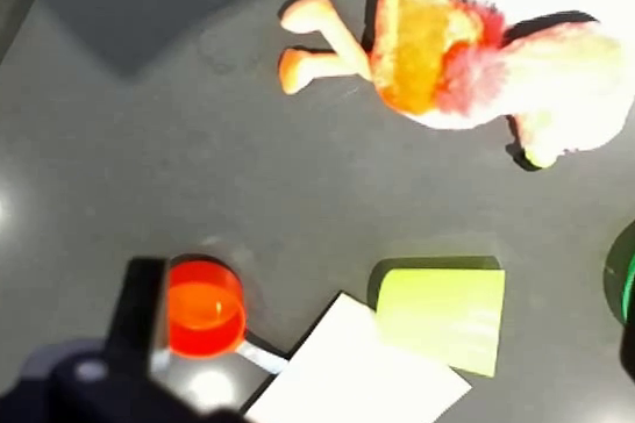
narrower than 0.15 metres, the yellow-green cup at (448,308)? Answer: yes
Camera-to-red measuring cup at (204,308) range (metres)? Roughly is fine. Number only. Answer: 0.68
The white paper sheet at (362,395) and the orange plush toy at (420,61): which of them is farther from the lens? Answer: white paper sheet
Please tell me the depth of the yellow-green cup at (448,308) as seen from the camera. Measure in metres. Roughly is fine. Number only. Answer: 0.60
